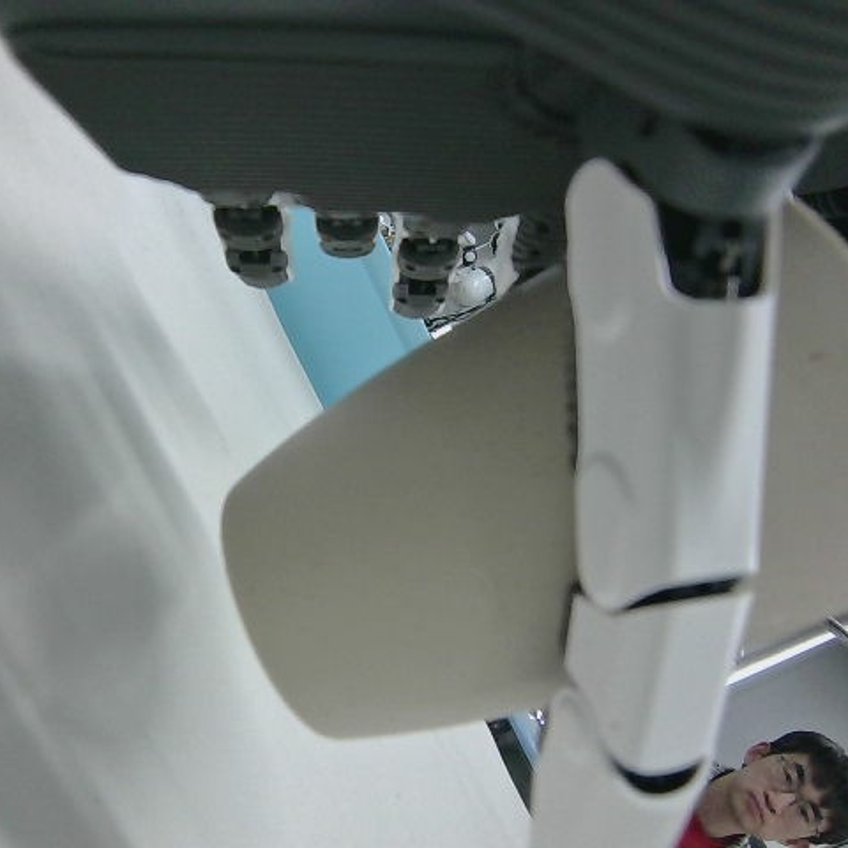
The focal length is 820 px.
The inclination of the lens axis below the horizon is 4 deg.
